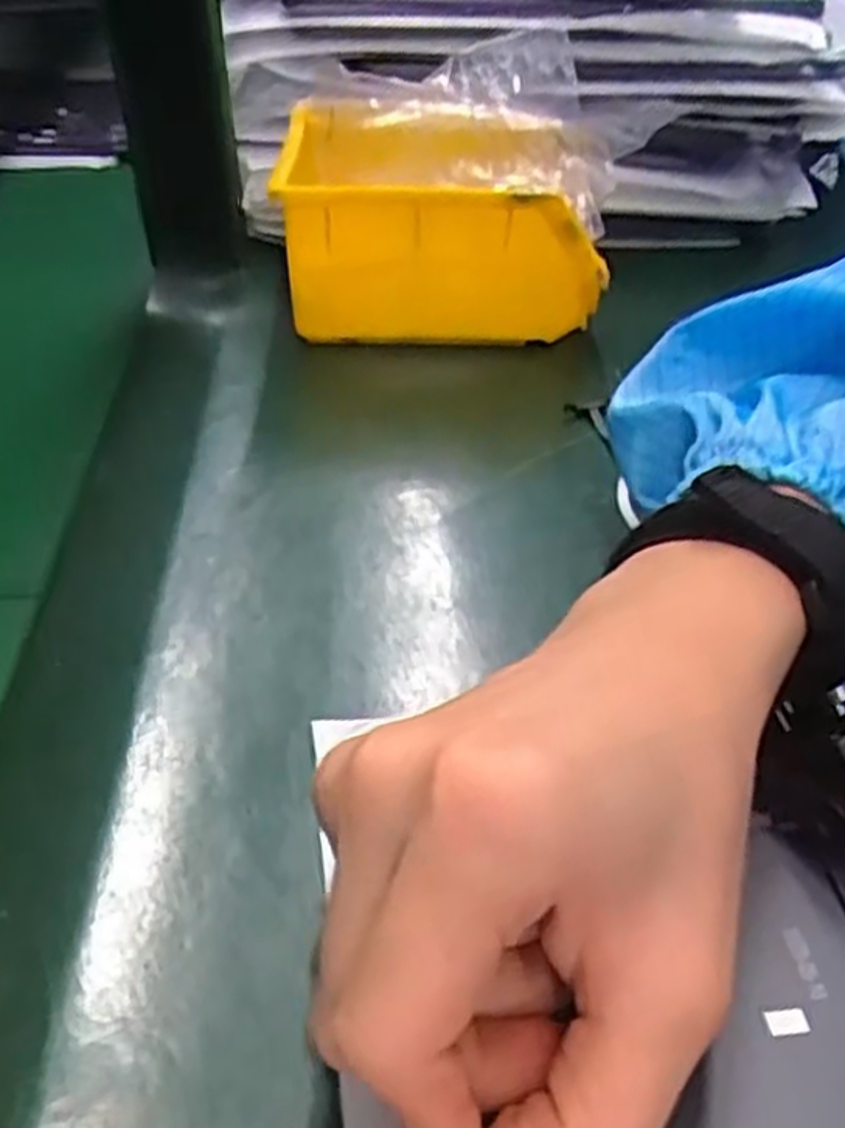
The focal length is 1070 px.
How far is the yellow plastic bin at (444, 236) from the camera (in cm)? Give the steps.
Edges: (287, 264), (607, 266)
Physical span ≈ 14.1 cm
Span in pixels = √((607 - 287)² + (266 - 264)²) = 320 px
Distance from the camera = focal length × physical span / span in pixels = 1070 × 14.1 / 320 = 47.1 cm
